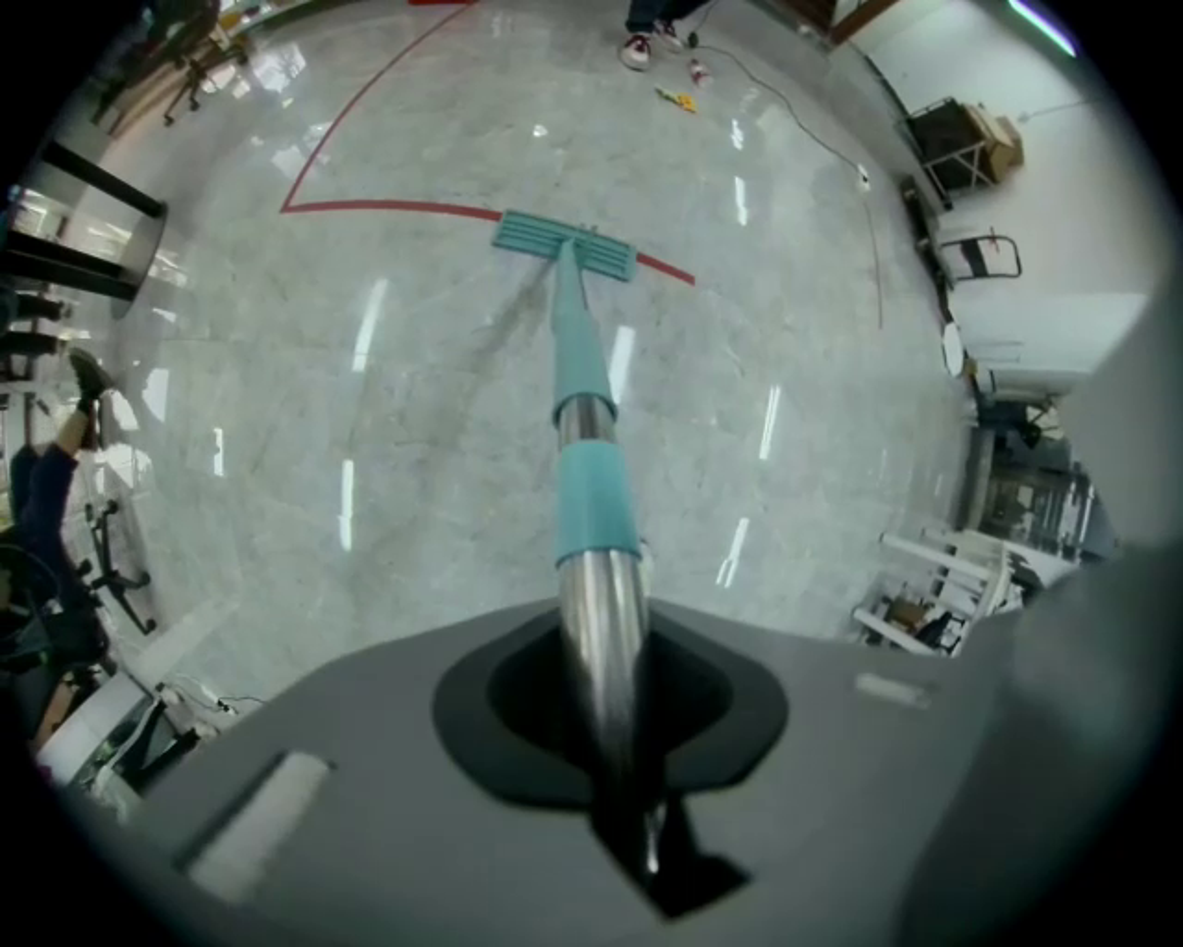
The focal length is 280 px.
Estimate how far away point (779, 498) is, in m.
0.813
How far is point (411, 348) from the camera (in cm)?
50.8
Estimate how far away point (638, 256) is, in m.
0.587
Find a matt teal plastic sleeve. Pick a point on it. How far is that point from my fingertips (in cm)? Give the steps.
Where the fingertips would meet: pixel (610, 594), depth ≈ 11.0 cm
Matt teal plastic sleeve: pixel (597, 498), depth ≈ 8.9 cm
Forward = object depth - fingertip depth = 8.9 - 11.0 = -2.1 cm
Right of the fingertips ≈ -0.6 cm
Down from the fingertips ≈ -4.3 cm
Total distance = √(forward² + right² + down²) = √((-2.1)² + (-0.6)² + (-4.3)²) = 4.8 cm
